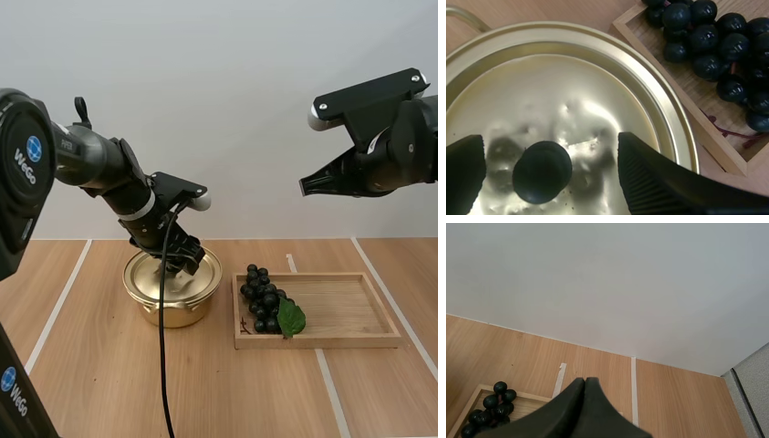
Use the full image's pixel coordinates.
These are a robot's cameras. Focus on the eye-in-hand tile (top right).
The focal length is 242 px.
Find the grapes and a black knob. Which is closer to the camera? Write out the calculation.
Grapes: pixel (710, 44), depth ≈ 17.5 cm
Black knob: pixel (541, 171), depth ≈ 10.5 cm
Depths: 10.5 < 17.5
Closer: black knob
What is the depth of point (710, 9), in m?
0.183
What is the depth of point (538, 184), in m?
0.104
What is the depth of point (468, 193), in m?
0.104
